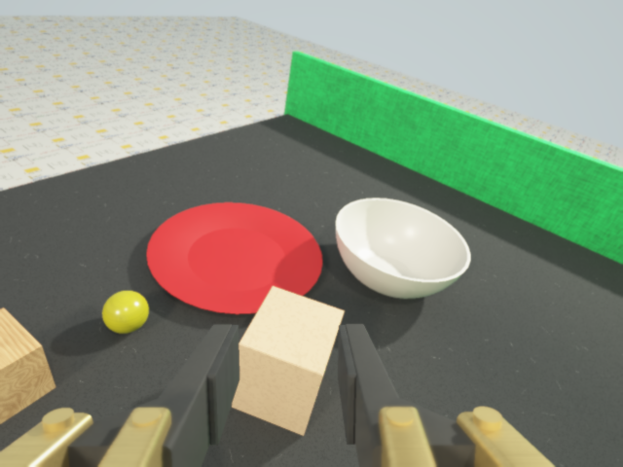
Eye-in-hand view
- Quick one: depth of the bowl at (399,248)?
(a) 313 millimetres (b) 1157 millimetres (c) 2226 millimetres (d) 602 millimetres
- d
- How far from the camera would you say the ball at (125,311) is?
(a) 271 millimetres (b) 389 millimetres
- b
- whats closer to the camera the plate at (233,256) or the box at (285,358)
(a) the box (b) the plate
- a
- Depth estimate for the spot at pixel (580,307), please.
(a) 582 millimetres (b) 328 millimetres (c) 1033 millimetres
- a
- The spot at pixel (141,149) or the spot at pixel (582,172): which one is nearer the camera?
(a) the spot at pixel (141,149) (b) the spot at pixel (582,172)
- b
- Which of the spot at pixel (235,419) and the spot at pixel (291,260) is at the greater distance from the camera?
(a) the spot at pixel (291,260) (b) the spot at pixel (235,419)
- a
